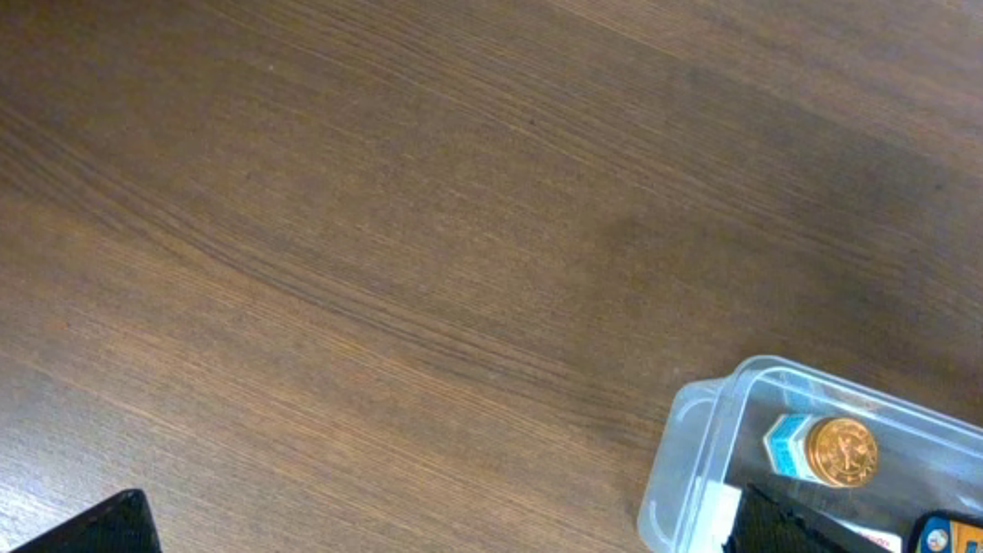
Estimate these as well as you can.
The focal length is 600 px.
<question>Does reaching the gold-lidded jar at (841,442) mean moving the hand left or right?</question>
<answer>Right.</answer>
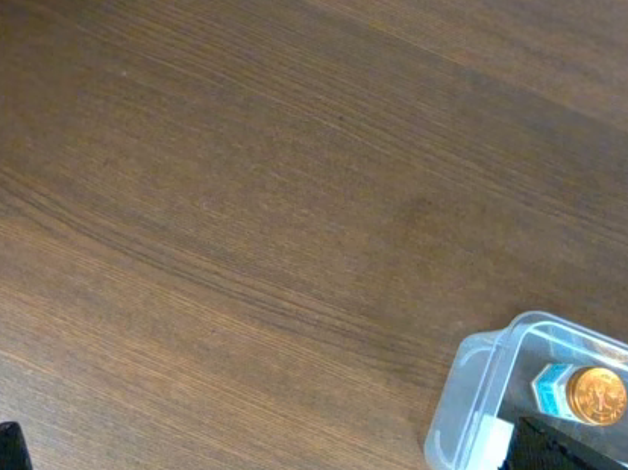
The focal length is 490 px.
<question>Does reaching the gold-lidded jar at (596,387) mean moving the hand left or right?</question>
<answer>Right.</answer>
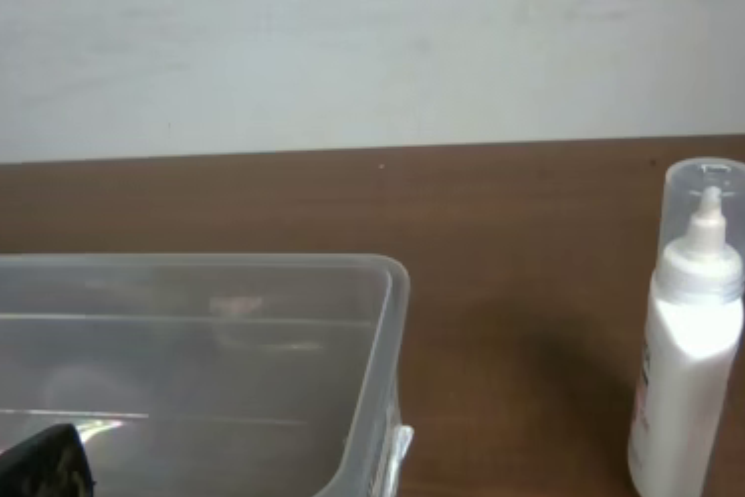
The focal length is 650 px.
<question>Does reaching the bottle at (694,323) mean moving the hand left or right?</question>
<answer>Right.</answer>
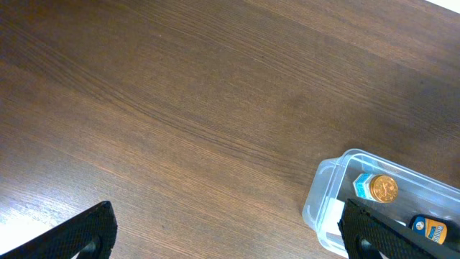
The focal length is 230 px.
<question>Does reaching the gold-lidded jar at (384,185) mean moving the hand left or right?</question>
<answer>Right.</answer>
